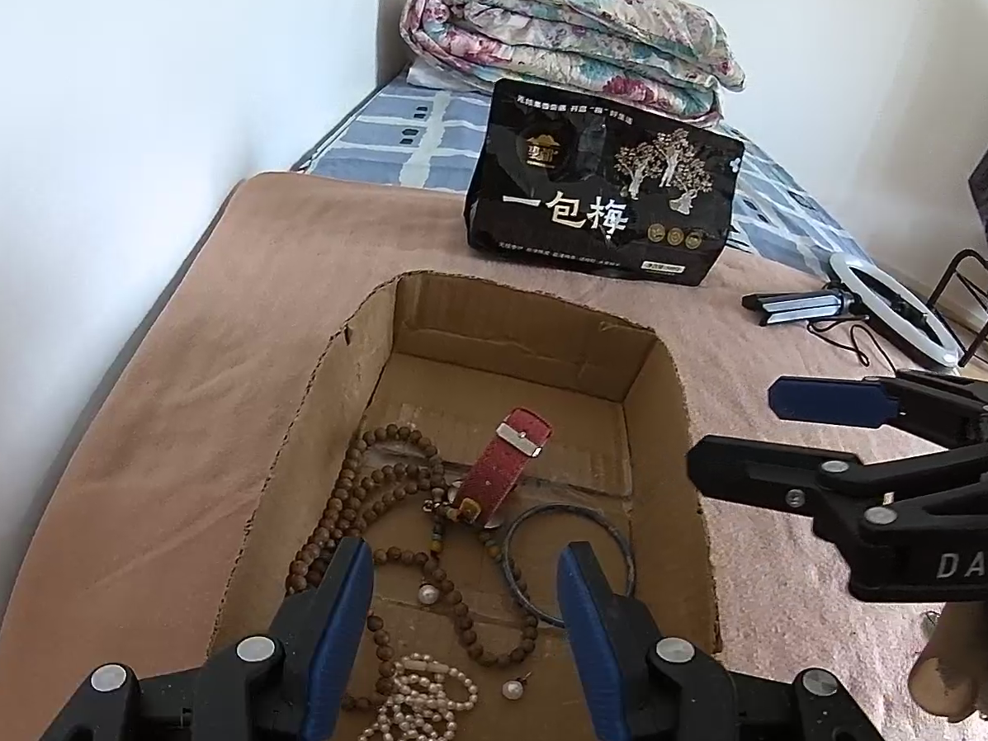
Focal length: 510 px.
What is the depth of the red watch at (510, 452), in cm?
22.3
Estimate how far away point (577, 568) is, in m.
0.105
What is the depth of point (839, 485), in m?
0.098
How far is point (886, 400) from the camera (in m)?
0.146
